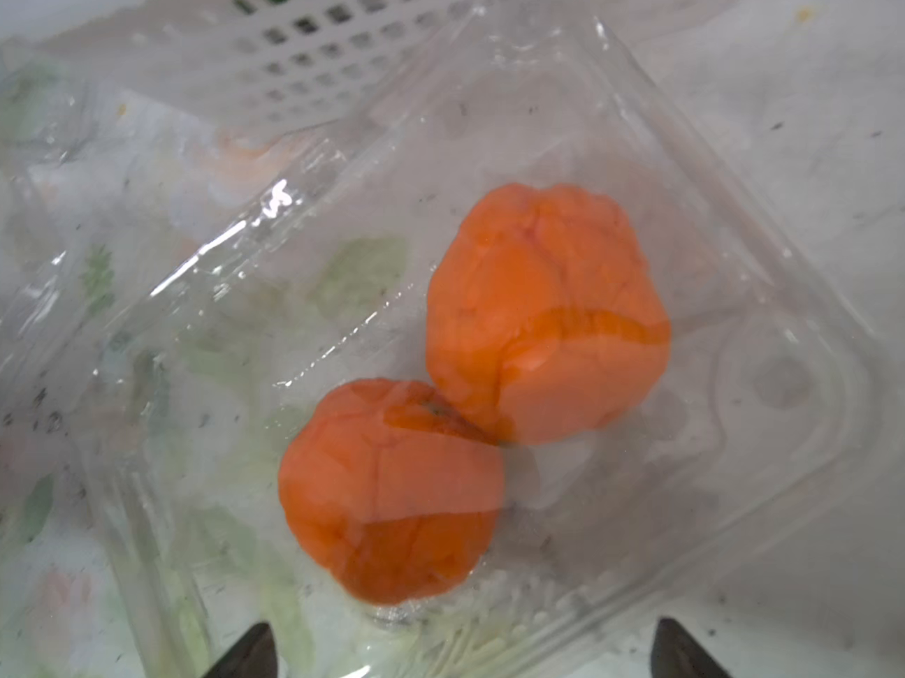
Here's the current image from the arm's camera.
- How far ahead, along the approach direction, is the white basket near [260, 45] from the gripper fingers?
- Approximately 9.9 cm
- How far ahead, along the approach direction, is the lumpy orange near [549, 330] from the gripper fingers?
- Approximately 4.5 cm
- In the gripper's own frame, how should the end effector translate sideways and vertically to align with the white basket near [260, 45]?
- Left by 5.9 cm, up by 10.6 cm
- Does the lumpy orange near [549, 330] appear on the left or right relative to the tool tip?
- Right
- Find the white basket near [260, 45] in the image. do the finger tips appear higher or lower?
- Lower
